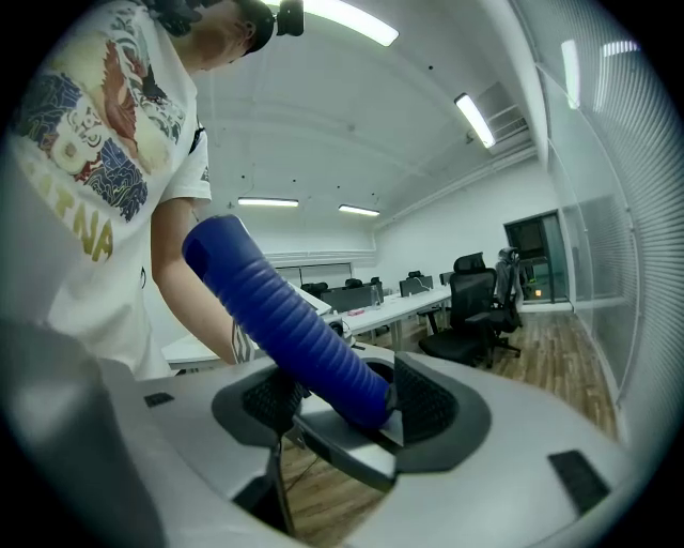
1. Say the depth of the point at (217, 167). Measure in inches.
88.0 in
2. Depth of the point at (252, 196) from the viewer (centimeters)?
341.1 cm
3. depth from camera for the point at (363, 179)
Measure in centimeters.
353.6 cm
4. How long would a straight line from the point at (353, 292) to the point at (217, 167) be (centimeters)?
338.7 cm
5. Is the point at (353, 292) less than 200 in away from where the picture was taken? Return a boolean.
True
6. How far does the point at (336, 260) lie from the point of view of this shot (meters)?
5.099 m
